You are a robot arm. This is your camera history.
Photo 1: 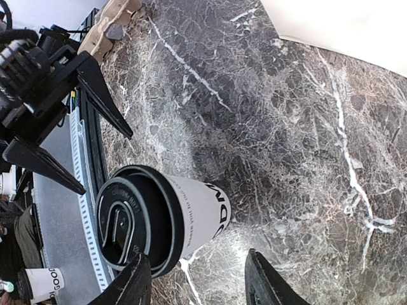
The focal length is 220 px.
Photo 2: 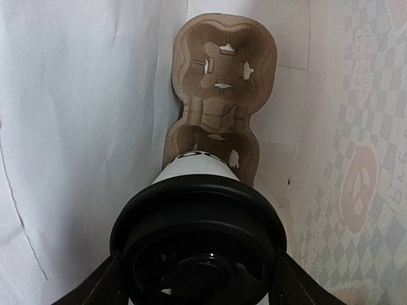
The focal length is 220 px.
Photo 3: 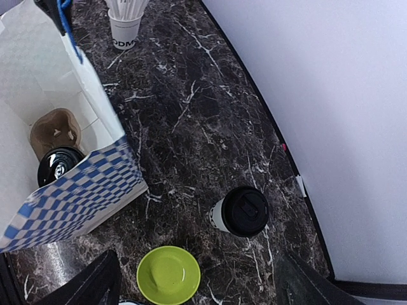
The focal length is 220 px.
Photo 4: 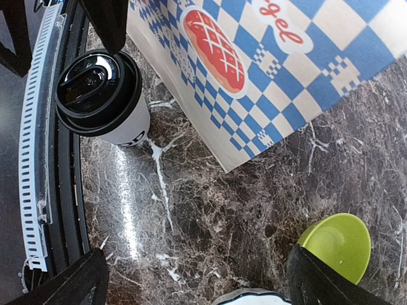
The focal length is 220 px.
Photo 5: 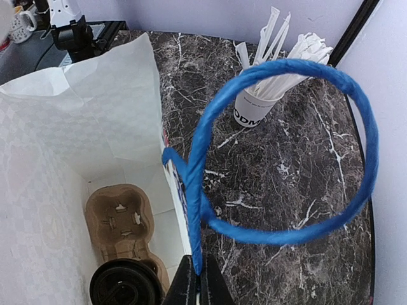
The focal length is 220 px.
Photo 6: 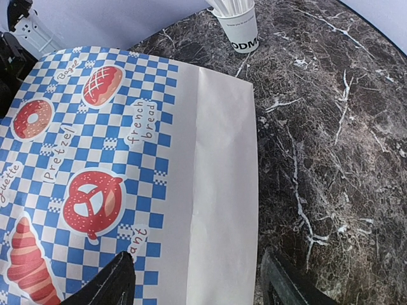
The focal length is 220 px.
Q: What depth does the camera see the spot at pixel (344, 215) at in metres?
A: Maybe 0.254 m.
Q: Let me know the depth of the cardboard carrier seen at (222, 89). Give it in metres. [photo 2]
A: About 0.233 m from the camera.
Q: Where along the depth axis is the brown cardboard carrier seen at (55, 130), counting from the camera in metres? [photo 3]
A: The depth is 0.368 m.
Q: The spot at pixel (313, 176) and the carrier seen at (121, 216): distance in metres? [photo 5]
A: It's about 0.386 m.
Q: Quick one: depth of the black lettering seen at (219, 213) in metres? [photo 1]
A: Around 0.195 m.
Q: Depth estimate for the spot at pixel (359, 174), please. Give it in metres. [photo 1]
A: The depth is 0.160 m.
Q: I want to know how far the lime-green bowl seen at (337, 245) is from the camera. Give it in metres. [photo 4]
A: The lime-green bowl seen at (337, 245) sits about 0.238 m away.
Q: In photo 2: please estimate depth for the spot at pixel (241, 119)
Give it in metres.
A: It's roughly 0.235 m from the lens.
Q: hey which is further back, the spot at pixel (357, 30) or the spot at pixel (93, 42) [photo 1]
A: It's the spot at pixel (93, 42).
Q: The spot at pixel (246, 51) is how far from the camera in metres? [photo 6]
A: Maybe 0.445 m.
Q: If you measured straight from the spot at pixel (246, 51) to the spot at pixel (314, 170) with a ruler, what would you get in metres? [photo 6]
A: Close to 0.303 m.
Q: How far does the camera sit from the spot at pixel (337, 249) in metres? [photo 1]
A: 0.161 m or so.
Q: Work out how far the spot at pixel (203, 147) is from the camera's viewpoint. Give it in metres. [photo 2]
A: Maybe 0.256 m.
